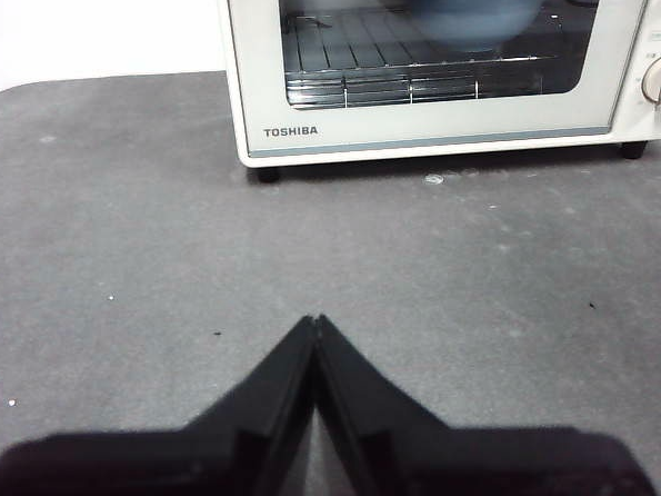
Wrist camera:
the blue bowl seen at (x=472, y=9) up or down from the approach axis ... up
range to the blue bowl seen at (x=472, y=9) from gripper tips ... 31.0 centimeters
